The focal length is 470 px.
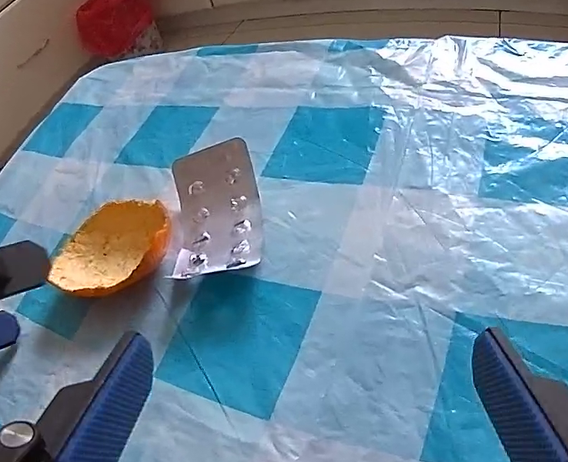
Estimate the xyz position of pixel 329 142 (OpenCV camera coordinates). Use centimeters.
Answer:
(2.3, -4.5, 24.1)

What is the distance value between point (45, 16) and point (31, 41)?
0.304 ft

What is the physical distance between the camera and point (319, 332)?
177 millimetres

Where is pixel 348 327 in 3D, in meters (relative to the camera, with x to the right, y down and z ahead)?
(0.024, 0.036, 0.174)

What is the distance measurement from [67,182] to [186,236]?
123 mm

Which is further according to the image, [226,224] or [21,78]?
[21,78]

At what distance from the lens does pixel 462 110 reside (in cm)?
22.7

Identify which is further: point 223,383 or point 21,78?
point 21,78

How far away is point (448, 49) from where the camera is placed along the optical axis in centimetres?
26.0

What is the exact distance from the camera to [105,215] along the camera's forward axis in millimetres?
233

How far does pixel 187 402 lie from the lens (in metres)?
0.173

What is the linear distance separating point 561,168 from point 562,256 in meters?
0.048

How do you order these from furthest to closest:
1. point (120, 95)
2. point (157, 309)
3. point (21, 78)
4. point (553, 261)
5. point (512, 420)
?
point (21, 78)
point (120, 95)
point (157, 309)
point (553, 261)
point (512, 420)

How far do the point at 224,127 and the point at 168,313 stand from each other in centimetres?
12.4

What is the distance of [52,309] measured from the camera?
227 mm

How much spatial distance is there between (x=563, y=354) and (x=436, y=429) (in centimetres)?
5.1

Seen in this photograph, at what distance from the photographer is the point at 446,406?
0.143 m

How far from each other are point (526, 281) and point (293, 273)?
3.68 inches

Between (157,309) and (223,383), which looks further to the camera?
(157,309)

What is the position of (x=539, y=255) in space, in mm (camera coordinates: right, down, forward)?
(99, 10, 165)

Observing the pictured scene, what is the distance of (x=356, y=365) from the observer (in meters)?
0.163

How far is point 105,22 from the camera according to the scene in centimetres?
123.0

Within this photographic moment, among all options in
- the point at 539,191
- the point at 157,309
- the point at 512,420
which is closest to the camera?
the point at 512,420
